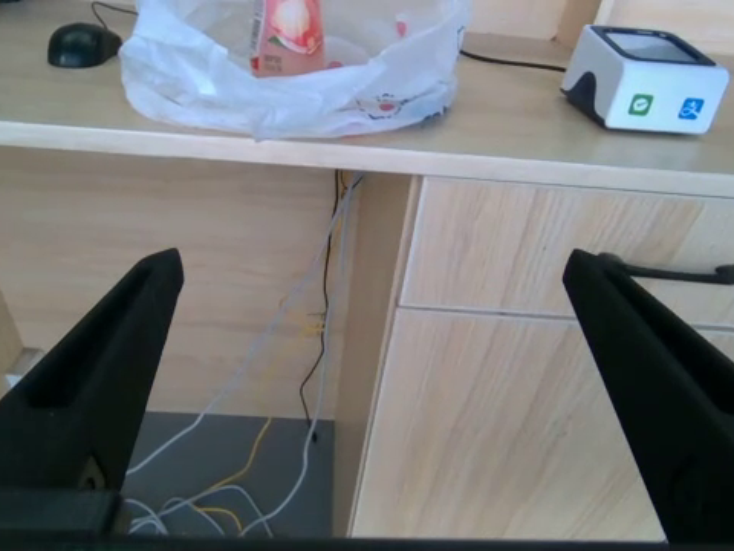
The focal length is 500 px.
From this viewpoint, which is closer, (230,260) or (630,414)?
(630,414)

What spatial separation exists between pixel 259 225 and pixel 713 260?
2.224 feet

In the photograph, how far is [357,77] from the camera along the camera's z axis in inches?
13.27

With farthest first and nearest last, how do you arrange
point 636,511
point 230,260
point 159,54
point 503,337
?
point 230,260 → point 636,511 → point 503,337 → point 159,54

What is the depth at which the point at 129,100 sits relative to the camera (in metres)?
0.376

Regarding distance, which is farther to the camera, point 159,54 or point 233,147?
point 233,147

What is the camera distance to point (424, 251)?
0.441 metres

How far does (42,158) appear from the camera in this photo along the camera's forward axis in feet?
2.686

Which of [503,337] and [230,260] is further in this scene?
[230,260]

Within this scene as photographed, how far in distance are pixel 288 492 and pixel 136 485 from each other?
1.108ft

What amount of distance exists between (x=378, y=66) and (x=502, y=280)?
0.222 metres

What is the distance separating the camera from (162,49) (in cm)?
28.7

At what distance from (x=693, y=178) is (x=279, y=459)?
99.7cm

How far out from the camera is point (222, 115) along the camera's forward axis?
1.079 feet

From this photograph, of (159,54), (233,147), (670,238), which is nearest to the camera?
(159,54)

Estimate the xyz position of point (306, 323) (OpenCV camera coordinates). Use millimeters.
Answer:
(-130, 102, 1049)

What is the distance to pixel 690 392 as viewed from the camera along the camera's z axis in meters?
0.087

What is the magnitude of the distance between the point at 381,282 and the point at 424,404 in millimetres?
141

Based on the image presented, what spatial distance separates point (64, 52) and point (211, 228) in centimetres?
46.7

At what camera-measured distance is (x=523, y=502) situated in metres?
0.672

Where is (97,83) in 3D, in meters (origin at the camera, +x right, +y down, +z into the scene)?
(-0.241, -0.171, 0.434)

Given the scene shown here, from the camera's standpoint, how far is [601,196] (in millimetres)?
416

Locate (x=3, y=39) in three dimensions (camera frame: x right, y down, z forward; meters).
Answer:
(-0.400, -0.261, 0.528)
